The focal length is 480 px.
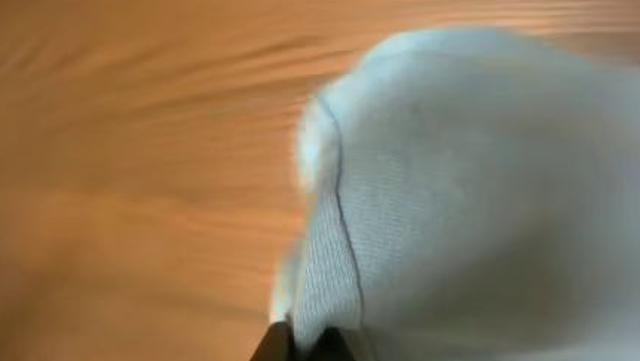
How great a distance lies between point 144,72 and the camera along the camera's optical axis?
36.2cm

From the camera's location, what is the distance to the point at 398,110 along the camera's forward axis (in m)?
0.282

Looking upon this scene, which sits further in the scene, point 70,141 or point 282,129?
point 70,141

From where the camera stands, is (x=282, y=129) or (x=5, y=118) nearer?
(x=282, y=129)

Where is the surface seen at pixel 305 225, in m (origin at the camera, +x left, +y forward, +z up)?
(0.011, 0.335, -0.031)

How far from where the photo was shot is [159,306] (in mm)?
384

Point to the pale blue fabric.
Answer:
(529, 219)

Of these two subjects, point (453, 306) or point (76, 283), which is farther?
point (76, 283)

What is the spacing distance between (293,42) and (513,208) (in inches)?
6.80

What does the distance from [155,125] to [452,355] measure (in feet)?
0.856

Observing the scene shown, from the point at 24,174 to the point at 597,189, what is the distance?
1.431 ft

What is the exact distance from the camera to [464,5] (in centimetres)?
28.5

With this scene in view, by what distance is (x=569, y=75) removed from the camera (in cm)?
26.4

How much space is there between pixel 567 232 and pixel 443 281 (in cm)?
6.9

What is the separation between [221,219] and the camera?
356mm

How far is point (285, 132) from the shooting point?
331 mm

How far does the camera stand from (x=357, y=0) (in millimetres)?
305

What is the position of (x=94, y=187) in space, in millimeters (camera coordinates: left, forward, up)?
(187, 391, -6)
